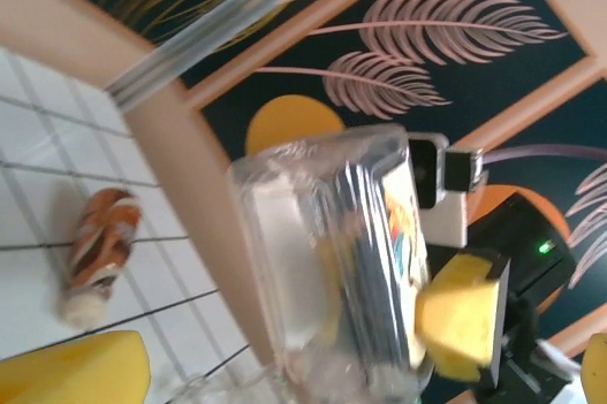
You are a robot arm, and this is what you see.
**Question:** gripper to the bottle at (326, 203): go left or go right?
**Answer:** Left

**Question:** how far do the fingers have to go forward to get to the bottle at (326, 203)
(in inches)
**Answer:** Around 2.6 in

